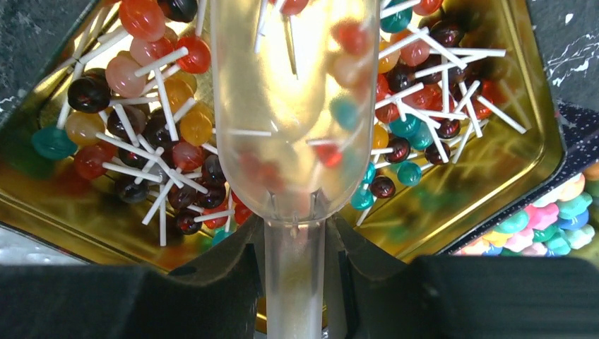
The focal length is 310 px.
Query: Quick one: how much further out is the surface at (559, 49) than the surface at (49, 91), in cm?
Result: 4.8 centimetres
Query: the depth at the surface at (331, 135), in cm?
Result: 11.2 centimetres
Query: Length of the straight line joining the surface at (125, 100) and the surface at (559, 49), in cm?
Result: 22.3 centimetres
Query: how far away is the surface at (191, 186) from the surface at (49, 91)
[cm]
Result: 6.8 centimetres
Query: What's the range from the camera to the surface at (125, 100), in cm?
Result: 12.3 centimetres
